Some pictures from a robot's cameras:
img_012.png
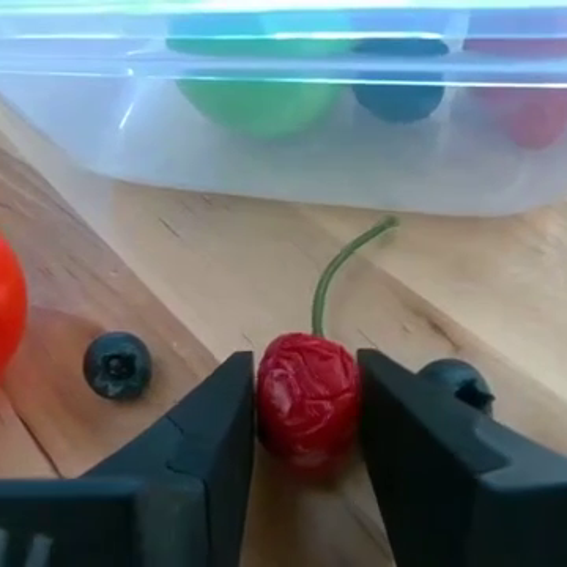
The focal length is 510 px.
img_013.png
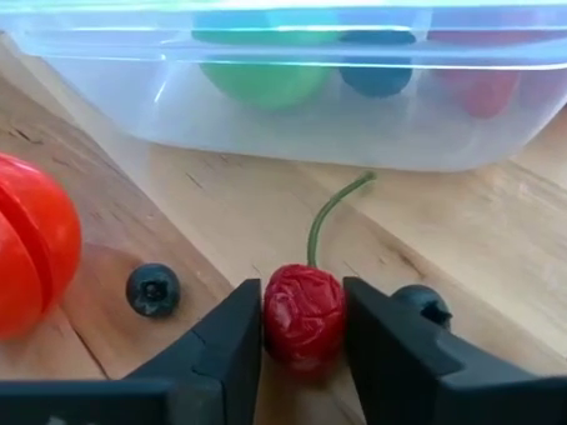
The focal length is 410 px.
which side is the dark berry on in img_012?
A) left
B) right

A

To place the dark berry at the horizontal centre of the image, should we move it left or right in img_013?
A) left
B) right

B

